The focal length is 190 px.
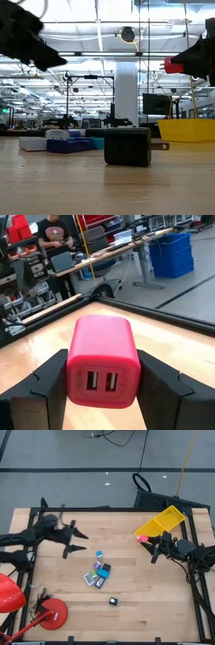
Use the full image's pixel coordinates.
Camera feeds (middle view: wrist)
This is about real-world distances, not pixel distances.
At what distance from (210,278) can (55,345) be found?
305.4 cm

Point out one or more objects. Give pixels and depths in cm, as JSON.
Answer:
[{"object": "pink charger", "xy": [103, 360], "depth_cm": 8.0}]

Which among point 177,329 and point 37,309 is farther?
point 37,309

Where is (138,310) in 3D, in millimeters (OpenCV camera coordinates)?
(83, -34, 559)

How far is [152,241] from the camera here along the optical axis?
3.200 metres

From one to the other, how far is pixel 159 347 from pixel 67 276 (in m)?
2.419

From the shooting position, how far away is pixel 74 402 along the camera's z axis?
0.290 ft

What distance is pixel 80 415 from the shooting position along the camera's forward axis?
0.980 feet

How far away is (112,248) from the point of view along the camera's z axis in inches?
107.83

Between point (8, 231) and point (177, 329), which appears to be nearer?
point (177, 329)

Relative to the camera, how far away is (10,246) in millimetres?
1956

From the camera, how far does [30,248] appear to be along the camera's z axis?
210.2 centimetres

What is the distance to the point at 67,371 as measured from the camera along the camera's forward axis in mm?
82

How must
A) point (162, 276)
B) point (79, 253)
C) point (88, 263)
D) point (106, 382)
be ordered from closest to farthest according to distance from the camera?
point (106, 382), point (88, 263), point (79, 253), point (162, 276)

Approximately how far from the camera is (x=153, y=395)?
79mm

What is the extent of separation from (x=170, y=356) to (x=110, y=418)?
0.163 meters

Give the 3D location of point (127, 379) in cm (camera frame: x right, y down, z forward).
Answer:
(0.8, 2.4, 8.4)

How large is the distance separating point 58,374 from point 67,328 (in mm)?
543
